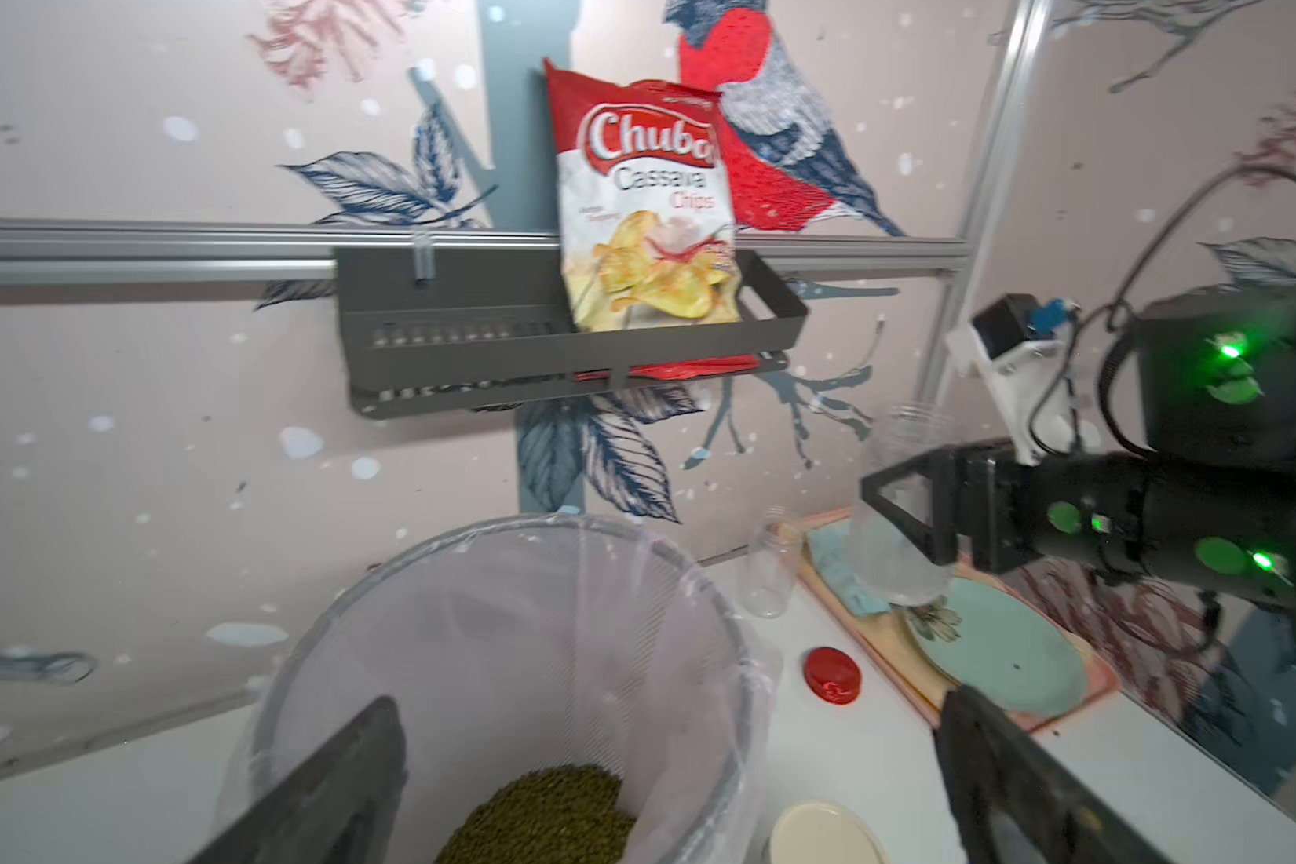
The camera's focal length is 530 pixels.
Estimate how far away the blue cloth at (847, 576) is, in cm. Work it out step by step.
Real size ~ 13.7 cm
Endpoints: (823, 526), (866, 616)
Apparent size = sqrt((866 - 823)**2 + (616 - 526)**2) = 100 px
Depth = focal length * real size / apparent size = 530 * 13.7 / 100 = 72.6 cm
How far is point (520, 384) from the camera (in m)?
0.424
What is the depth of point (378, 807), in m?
0.089
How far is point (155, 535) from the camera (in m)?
0.476
